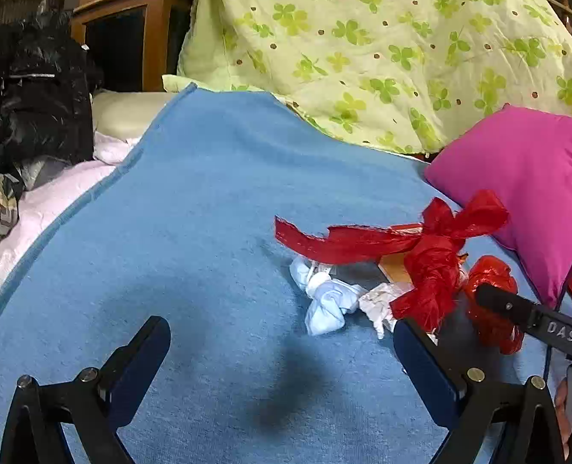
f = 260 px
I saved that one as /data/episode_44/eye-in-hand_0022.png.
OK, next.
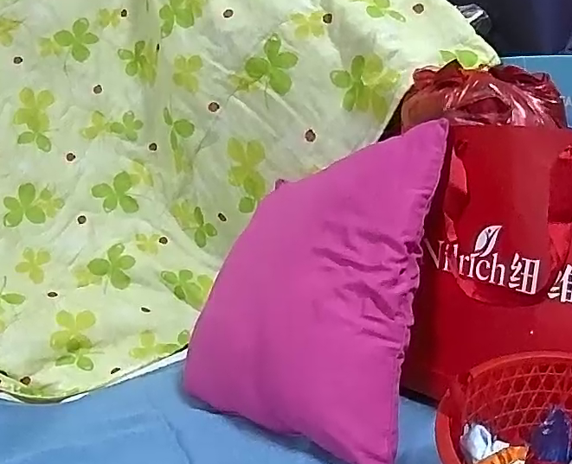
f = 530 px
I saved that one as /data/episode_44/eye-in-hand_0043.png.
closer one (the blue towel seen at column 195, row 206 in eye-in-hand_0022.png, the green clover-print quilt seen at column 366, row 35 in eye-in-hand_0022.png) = blue towel
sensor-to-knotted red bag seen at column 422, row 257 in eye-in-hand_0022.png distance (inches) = 6
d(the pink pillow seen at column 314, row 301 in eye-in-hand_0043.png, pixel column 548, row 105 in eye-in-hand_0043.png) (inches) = 16
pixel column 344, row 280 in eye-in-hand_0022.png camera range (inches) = 8
